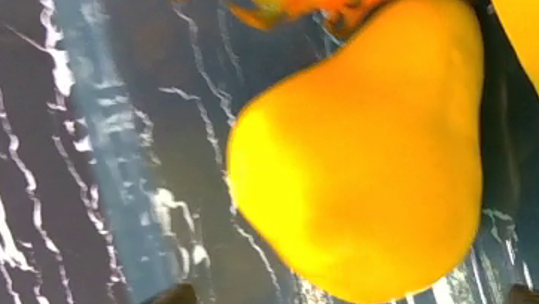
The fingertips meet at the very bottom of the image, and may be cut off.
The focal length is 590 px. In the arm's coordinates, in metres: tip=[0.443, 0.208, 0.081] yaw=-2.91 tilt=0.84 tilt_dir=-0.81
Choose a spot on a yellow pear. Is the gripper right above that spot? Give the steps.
Yellow pear: at (355, 172)
Spot straight below the gripper: (356, 295)
Error right in the picture ≈ 0.002 m
Error up in the picture ≈ 0.033 m
Picture right, in the arm's axes = (cos(yaw), sin(yaw)) = (cos(-2.91), sin(-2.91)) = (-0.973, -0.230)
Picture up, in the arm's axes = (-sin(yaw), cos(yaw)) = (0.230, -0.973)
Move = error right × picture right + error up × picture up = 0.002 × (-0.973, -0.230) + 0.033 × (0.230, -0.973) = (0.006, -0.033) m
New position = tip + move = (0.443, 0.208) + (0.006, -0.033) = (0.449, 0.175) m
Distance to move = √(0.006² + (-0.033)²) = 0.034 m
Lined up (within 0.02 m)? 0.034 ≥ 0.02, so no
